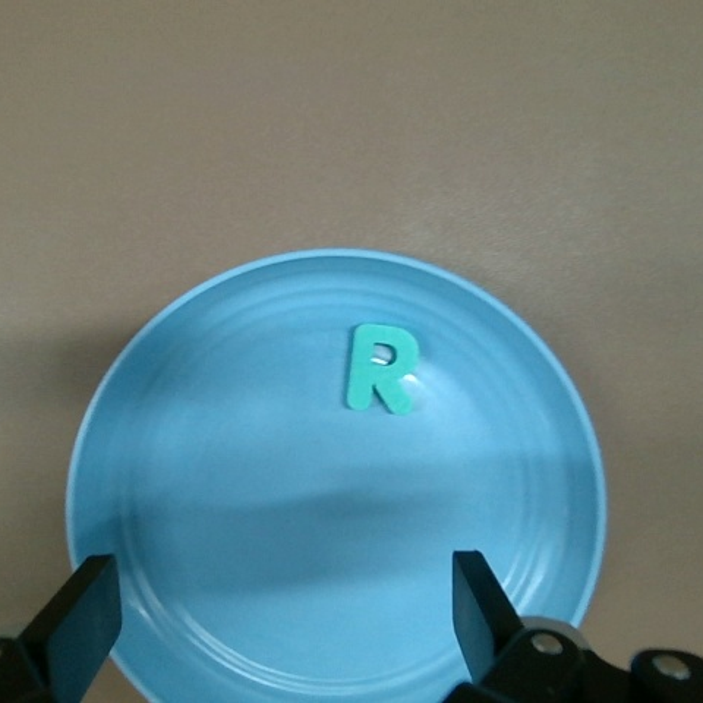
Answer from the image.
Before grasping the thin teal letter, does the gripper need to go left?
No
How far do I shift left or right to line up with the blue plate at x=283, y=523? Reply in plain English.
Estimate: 0.5cm left.
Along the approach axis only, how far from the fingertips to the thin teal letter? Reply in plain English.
Approx. 5.6cm.
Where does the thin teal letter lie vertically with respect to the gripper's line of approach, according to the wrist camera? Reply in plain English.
It's 4.6cm up.
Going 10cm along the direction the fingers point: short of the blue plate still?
No
